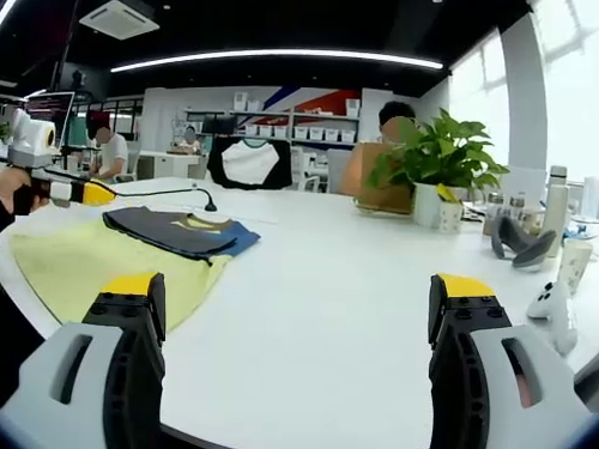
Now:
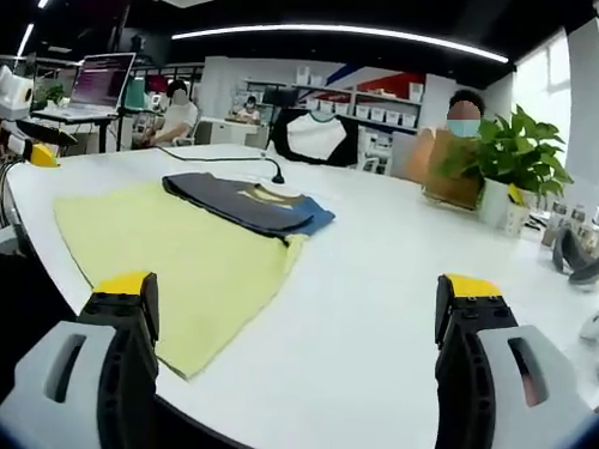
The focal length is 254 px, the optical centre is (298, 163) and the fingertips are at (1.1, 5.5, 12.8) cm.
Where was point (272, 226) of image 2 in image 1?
[198, 250]
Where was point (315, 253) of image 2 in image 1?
[239, 271]
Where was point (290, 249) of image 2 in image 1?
[212, 270]
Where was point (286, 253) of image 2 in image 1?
[209, 273]
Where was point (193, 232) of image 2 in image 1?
[129, 260]
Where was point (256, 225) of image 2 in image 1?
[185, 250]
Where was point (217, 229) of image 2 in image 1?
[150, 256]
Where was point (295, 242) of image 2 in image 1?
[217, 263]
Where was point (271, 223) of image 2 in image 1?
[197, 247]
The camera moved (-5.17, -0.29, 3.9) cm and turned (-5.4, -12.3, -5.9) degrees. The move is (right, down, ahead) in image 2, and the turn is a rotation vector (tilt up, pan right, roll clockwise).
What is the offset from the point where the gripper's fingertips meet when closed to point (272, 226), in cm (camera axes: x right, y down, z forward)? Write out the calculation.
Same point in image 1: (198, 250)
Lens distortion: too large to triangulate
Depth by eye ≈ 37.5 cm
Right of the camera ≈ -3.9 cm
Down from the camera ≈ 9.7 cm
From the fingertips = (right, down, depth) - fingertips = (-3.9, 9.7, 37.5) - (1.1, 5.5, 12.8) = (-5.0, 4.2, 24.7) cm
Between the fingers? no
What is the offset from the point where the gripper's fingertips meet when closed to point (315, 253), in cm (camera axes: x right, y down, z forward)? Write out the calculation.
Same point in image 1: (239, 271)
Lens distortion: too large to triangulate
Depth by eye ≈ 33.7 cm
Right of the camera ≈ 2.5 cm
Down from the camera ≈ 12.6 cm
From the fingertips = (right, down, depth) - fingertips = (2.5, 12.6, 33.7) - (1.1, 5.5, 12.8) = (1.4, 7.1, 20.9) cm
Between the fingers? no
